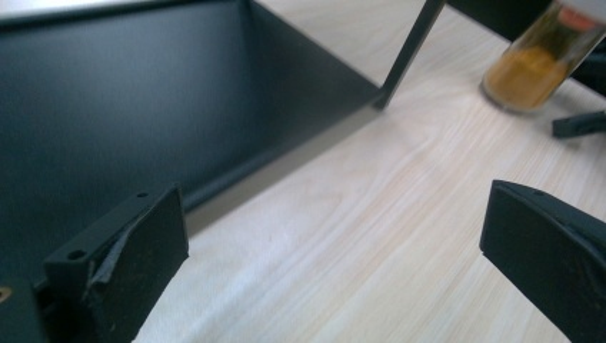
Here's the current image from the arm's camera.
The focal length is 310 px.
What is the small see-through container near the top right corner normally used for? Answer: Storing its contents
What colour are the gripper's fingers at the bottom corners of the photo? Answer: The gripper's fingers are black.
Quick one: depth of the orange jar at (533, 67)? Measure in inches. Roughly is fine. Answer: 11 inches
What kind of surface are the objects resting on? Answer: A light wood-grain surface
